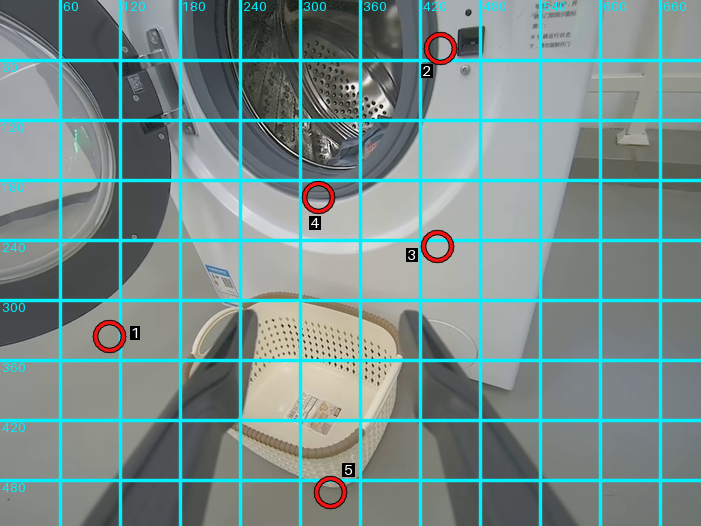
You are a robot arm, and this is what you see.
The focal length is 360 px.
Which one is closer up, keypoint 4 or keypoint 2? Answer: Keypoint 2 sits closer.
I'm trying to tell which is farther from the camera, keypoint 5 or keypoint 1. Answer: Keypoint 1.
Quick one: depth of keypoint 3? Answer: The depth is 42.1 cm.
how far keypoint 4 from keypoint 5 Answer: Straight line: 37.3 cm.
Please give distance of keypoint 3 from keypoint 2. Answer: Just about 19.8 cm.
